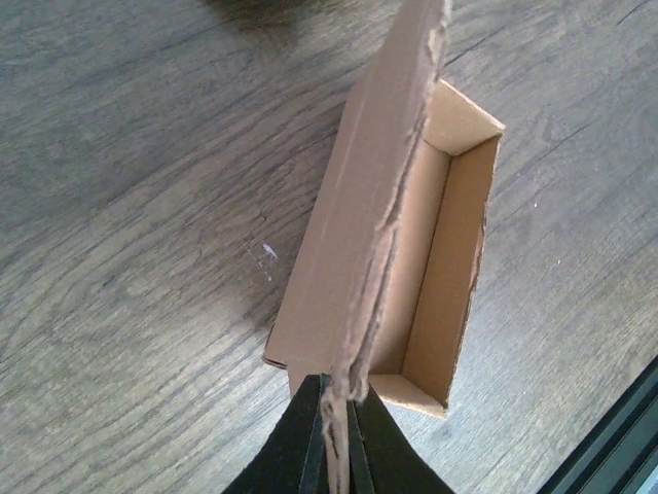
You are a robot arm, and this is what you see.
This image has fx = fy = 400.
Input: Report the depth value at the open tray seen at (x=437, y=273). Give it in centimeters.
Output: Around 25.7 cm.
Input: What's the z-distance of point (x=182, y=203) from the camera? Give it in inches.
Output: Around 9.7 in.
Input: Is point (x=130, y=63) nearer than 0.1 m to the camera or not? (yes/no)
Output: No.
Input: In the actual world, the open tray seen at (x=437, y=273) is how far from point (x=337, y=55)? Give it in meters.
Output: Around 0.166 m.
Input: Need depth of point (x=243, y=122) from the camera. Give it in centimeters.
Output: Around 25.9 cm.
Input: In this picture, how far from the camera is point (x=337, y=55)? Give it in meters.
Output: Around 0.281 m.
